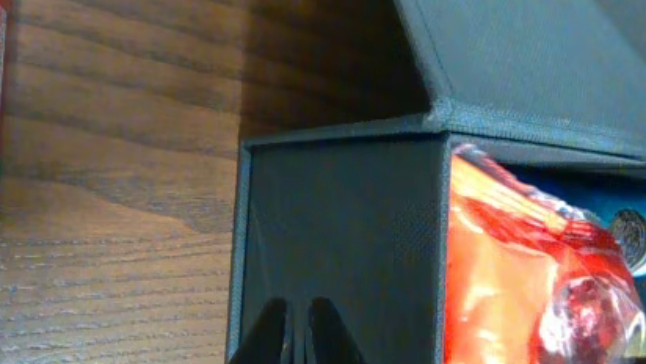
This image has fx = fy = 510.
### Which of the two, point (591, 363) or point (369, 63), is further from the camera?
My answer is point (369, 63).

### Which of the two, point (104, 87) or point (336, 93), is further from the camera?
My answer is point (336, 93).

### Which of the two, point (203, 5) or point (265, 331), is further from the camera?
My answer is point (203, 5).

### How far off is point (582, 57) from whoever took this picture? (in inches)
I'd estimate 5in.

